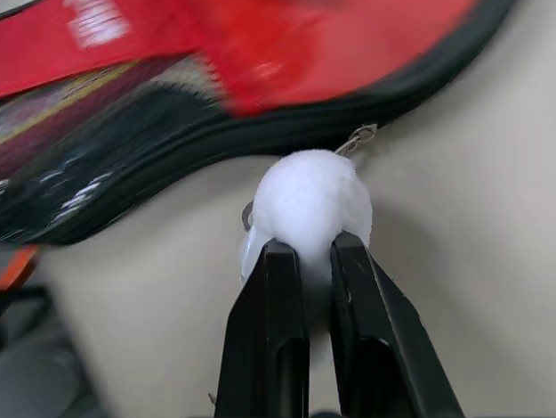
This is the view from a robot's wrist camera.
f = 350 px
Q1. Tell me how far into the scene point (183, 228) sits, measured from the camera. Use a full sentence.
A1. Measured from the camera, point (183, 228) is 13.4 cm away.

Q2. Locate a white fluffy pom-pom with one point.
A2. (310, 206)

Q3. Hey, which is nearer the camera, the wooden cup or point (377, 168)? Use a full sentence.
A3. This image doesn't seem to have a wooden cup in it.

